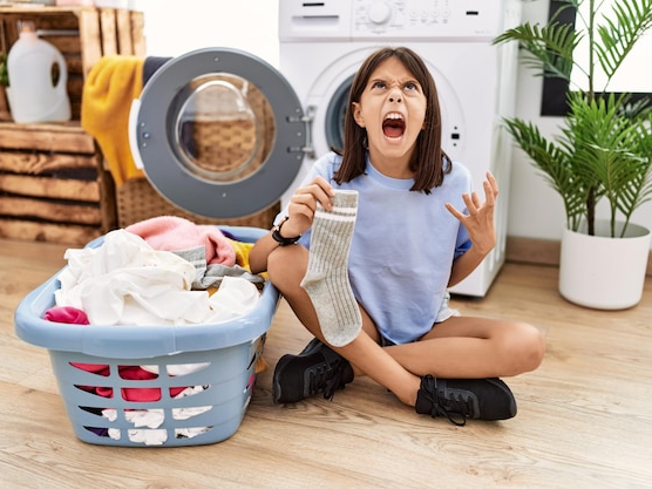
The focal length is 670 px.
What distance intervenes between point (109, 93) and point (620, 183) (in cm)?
151

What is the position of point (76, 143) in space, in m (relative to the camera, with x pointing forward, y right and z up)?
(2.27, -0.84, 0.34)

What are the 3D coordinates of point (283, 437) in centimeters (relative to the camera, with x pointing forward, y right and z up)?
(118, -8, -34)

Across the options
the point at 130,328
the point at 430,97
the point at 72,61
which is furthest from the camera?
the point at 72,61

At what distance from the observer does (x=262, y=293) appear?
50.6 inches

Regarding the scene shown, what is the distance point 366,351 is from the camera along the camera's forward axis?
1253mm

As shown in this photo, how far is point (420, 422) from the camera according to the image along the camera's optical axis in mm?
1239

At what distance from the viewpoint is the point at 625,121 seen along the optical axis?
65.3 inches

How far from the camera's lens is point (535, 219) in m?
2.24

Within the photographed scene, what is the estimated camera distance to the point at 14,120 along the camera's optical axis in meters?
2.41

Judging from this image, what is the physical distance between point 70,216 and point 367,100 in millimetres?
1487

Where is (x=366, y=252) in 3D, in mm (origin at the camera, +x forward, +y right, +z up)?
(1323, 80, -16)

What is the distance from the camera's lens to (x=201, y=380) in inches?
43.8

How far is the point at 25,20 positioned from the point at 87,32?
0.48 meters

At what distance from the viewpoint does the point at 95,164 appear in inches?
89.5

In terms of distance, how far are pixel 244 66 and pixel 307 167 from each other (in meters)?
0.33

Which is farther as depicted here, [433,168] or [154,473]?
[433,168]

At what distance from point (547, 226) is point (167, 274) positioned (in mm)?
1481

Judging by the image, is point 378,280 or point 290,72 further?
point 290,72

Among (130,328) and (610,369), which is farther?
(610,369)

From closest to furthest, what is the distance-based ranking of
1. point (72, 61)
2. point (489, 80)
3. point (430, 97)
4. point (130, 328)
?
1. point (130, 328)
2. point (430, 97)
3. point (489, 80)
4. point (72, 61)

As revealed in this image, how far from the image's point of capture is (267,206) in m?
1.93

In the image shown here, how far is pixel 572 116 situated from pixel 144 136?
1.18 meters
